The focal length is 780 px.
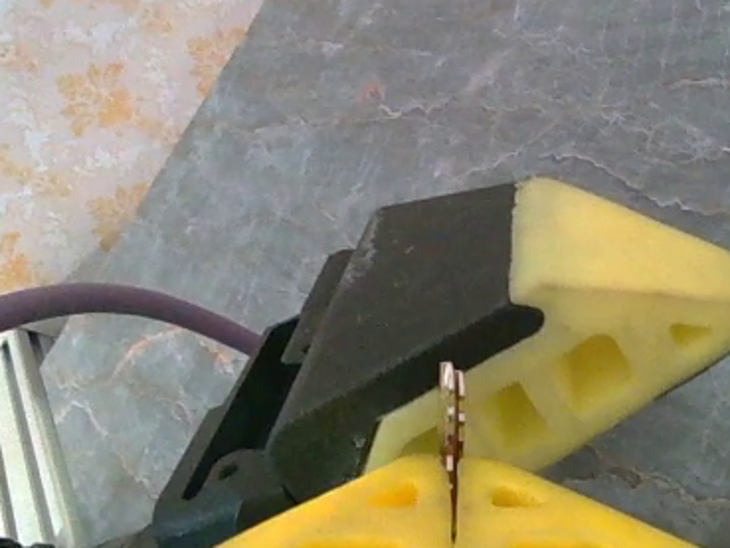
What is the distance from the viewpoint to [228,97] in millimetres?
489

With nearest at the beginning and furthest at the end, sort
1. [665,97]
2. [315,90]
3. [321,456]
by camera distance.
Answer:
[321,456]
[665,97]
[315,90]

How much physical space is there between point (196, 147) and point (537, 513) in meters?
0.450

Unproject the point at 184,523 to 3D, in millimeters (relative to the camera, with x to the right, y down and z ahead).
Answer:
(-23, 32, 108)

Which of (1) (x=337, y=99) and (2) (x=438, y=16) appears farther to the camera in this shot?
(1) (x=337, y=99)

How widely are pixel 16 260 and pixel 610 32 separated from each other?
1.554 feet

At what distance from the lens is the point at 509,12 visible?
319 millimetres

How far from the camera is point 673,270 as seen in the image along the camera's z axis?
0.104 meters

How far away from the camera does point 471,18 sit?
337 millimetres

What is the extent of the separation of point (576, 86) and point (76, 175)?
1.376 feet

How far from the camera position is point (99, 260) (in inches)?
24.39

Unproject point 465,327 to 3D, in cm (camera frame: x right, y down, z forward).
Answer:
(1.3, 0.7, 9.8)

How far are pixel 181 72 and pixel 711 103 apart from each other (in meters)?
0.440

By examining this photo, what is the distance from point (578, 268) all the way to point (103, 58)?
524mm

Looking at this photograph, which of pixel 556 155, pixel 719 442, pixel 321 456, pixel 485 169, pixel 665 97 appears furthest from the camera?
pixel 485 169

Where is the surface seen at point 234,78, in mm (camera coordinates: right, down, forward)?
(-82, -125, 495)

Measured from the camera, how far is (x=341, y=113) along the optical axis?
38.8 centimetres

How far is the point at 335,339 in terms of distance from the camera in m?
0.113

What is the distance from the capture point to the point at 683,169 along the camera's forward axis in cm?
23.1

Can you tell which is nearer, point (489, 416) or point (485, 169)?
point (489, 416)

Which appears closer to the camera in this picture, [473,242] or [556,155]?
[473,242]

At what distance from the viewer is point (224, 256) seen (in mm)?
422

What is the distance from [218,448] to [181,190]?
38.9 cm
